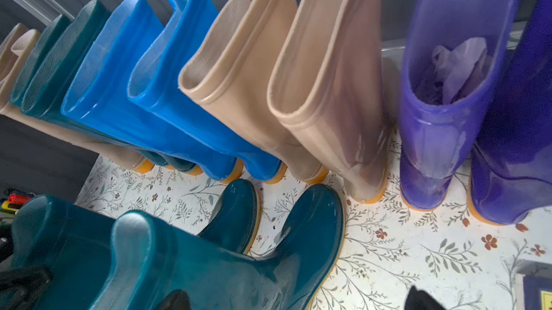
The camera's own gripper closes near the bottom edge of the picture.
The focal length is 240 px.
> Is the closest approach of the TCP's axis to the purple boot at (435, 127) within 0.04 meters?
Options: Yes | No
No
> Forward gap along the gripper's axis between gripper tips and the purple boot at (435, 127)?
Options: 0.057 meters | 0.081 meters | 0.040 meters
0.057 meters
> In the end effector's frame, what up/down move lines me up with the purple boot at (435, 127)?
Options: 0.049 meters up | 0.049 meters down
0.049 meters up
